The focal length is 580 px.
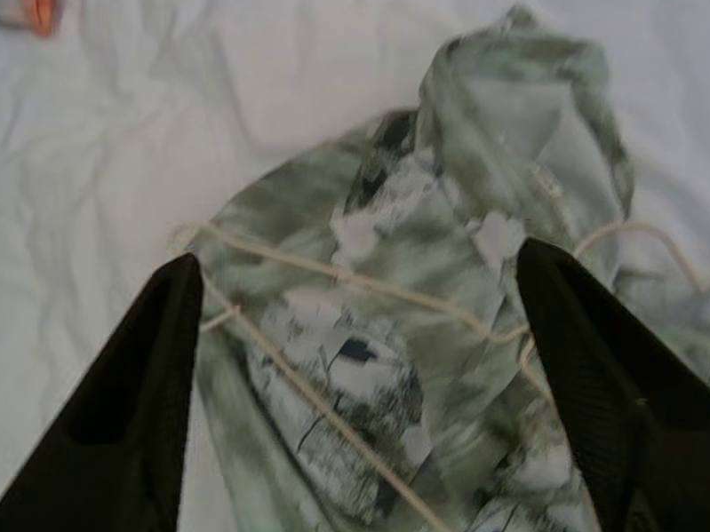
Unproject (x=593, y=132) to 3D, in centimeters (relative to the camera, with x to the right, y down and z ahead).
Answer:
(16.2, -9.1, 41.5)

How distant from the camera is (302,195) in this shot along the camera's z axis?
394 mm

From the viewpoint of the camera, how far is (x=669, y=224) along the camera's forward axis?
407mm

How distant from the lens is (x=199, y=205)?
17.77 inches

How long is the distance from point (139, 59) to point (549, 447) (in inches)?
17.39

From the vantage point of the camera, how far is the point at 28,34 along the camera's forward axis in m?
0.509

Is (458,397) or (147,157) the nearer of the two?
(458,397)

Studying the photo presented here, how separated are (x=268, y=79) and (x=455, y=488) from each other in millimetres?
341

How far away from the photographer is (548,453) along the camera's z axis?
33.3cm

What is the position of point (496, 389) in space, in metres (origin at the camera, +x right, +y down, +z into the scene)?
(0.082, 0.073, 0.343)

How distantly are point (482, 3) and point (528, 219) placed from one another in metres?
0.207

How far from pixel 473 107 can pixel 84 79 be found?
33.5cm

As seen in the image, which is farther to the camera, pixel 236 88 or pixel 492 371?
pixel 236 88

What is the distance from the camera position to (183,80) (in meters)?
0.485

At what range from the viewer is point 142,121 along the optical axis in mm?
477

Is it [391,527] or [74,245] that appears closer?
[391,527]

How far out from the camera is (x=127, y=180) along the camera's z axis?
461 millimetres

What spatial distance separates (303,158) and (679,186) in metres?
0.258

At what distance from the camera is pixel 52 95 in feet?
1.610

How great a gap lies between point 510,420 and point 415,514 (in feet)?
0.272

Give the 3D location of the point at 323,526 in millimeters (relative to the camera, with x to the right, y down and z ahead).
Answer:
(-20, 162, 349)
